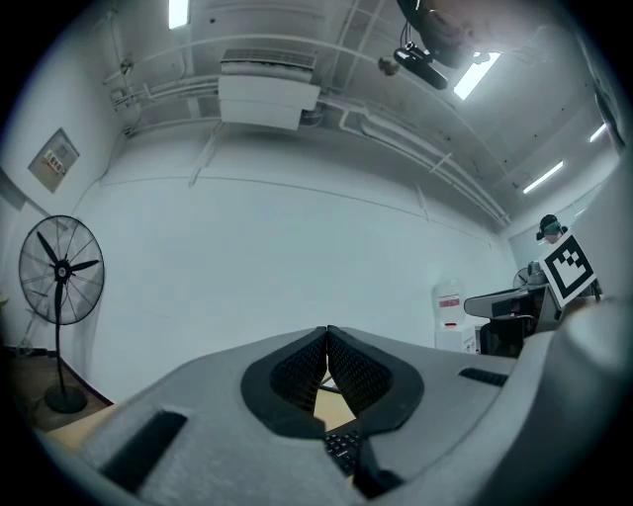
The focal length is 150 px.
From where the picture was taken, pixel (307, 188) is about 128.3 cm away.
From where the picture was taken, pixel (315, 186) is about 131.9 cm away.
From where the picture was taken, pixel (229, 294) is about 82.1 cm away.
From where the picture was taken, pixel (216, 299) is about 78.3 cm away.
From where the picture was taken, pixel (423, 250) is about 143.0 cm away.
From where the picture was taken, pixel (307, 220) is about 115.8 cm away.
